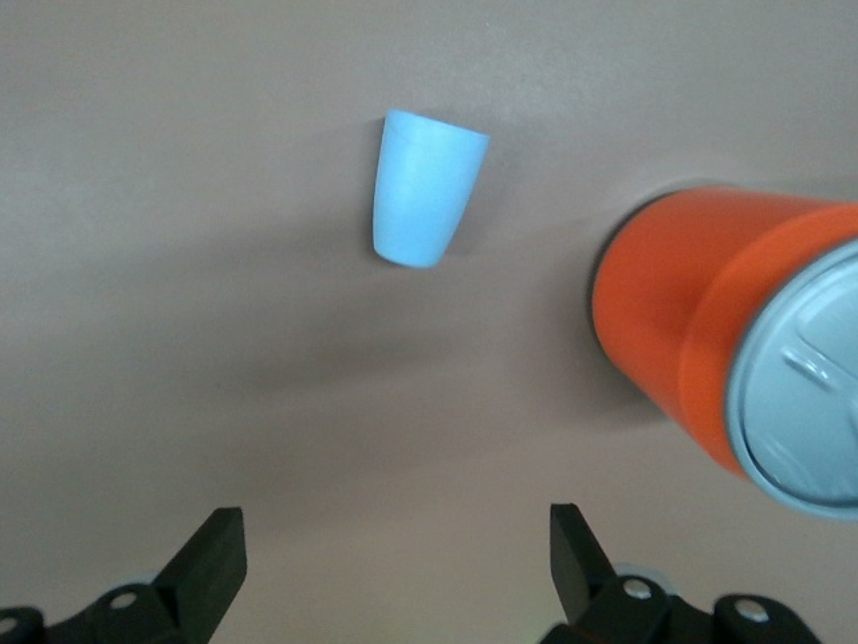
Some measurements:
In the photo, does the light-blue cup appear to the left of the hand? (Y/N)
N
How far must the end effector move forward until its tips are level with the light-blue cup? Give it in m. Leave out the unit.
0.215
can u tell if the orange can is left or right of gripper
right
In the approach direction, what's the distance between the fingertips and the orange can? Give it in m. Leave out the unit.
0.128
